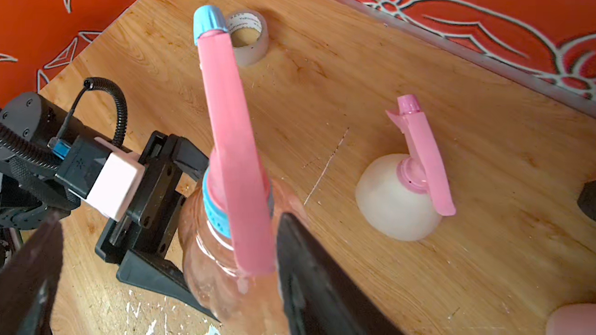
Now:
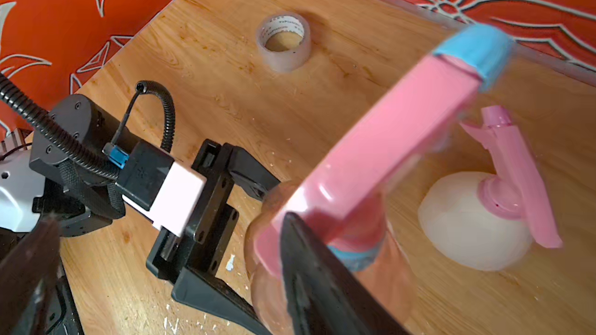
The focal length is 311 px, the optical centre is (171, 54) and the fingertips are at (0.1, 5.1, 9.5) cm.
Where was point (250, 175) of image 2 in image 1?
[191, 162]
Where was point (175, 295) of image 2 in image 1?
[119, 277]
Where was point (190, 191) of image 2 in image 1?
[126, 179]
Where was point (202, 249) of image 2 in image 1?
[150, 233]
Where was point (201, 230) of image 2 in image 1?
[146, 216]
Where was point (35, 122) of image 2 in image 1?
out of view
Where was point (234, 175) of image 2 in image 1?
[178, 163]
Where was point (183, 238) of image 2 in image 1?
[131, 224]
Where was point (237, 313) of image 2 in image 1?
[177, 286]
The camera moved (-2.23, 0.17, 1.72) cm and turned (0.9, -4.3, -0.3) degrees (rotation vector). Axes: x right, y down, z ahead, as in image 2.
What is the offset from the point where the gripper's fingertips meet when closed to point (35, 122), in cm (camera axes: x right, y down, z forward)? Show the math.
Same point in image 1: out of view, so can't triangulate
Depth ≈ 17.8 cm
Right of the camera ≈ -7.7 cm
Down from the camera ≈ 3.7 cm
Offset = (right, down, depth) - fingertips = (-7.7, 3.7, 17.8) - (0.1, 5.1, 9.5) = (-7.8, -1.4, 8.3) cm
If I closed now, would that point be between the fingertips? no
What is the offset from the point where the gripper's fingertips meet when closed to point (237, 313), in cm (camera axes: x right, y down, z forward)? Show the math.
Same point in image 1: (177, 286)
Lens distortion: small
Corrected for the turn = (177, 286) rotated by (-0.9, 4.3, 0.3) degrees = (199, 295)
Shift in x = 199 - 237 = -38 px
Pixels from centre = 199 - 171 = 28 px
Depth = (focal length × move right - pixels from centre × move ahead) / shift = (311 × (-2.23) - 28 × 1.72) / (-38) = (-693.53 - 48.16) / (-38) = -741.69 / (-38) = 19.5 cm
Right of the camera ≈ 4.2 cm
Down from the camera ≈ 15.2 cm
Offset = (right, down, depth) - fingertips = (4.2, 15.2, 19.5) - (0.1, 5.1, 9.5) = (4.1, 10.1, 10.0) cm
If I closed now, would that point be between the fingertips? no
